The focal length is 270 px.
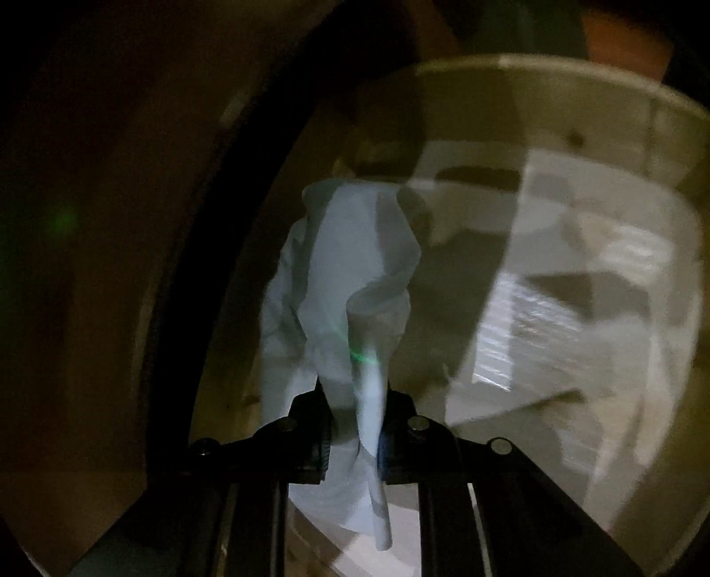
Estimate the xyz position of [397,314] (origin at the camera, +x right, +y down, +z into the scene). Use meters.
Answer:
(0.015, 0.005, 0.094)

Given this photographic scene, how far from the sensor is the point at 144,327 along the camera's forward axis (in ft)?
0.28

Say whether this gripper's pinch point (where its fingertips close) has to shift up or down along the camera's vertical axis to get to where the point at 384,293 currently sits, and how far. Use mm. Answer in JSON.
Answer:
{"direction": "up", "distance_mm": 37}

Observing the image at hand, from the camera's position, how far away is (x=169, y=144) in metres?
0.07

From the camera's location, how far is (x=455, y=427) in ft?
0.47

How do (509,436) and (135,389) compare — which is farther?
(509,436)

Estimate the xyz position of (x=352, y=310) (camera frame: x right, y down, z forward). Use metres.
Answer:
(0.000, 0.003, 0.094)

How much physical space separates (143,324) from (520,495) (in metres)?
0.14

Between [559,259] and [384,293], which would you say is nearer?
[384,293]

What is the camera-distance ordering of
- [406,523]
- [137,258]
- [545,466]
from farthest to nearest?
[406,523] → [545,466] → [137,258]

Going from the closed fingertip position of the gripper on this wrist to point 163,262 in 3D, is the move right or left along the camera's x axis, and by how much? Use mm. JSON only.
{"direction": "left", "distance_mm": 72}

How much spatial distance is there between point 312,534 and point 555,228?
29.8 cm

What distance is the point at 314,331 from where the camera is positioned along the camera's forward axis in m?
0.10

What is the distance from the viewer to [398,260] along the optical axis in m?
0.09

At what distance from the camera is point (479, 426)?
13.3 cm

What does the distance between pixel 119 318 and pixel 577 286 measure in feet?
0.70

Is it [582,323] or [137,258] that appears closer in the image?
[137,258]

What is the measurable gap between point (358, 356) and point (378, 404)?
0.059ft

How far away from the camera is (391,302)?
9.3 cm

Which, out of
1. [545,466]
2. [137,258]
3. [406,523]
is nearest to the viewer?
[137,258]

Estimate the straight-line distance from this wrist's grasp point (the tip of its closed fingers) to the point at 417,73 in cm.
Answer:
20.2

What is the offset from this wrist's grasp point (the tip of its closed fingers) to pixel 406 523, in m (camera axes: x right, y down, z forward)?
(0.036, 0.116, 0.008)

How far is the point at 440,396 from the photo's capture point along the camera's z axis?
15.2 cm

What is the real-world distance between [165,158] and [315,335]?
0.282 feet

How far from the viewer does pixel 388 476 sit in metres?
0.06

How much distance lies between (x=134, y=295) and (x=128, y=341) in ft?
0.06

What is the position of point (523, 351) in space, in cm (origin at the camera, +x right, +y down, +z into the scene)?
(9.4, 2.8, 12.9)
